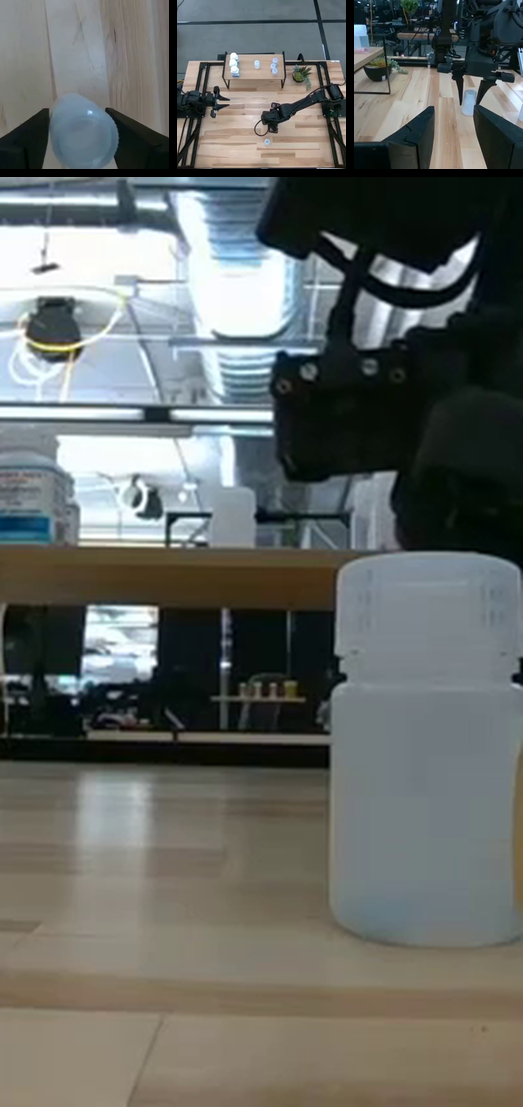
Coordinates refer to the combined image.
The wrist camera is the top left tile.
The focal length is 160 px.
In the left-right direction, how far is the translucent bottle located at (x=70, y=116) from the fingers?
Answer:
From here, 7 millimeters left.
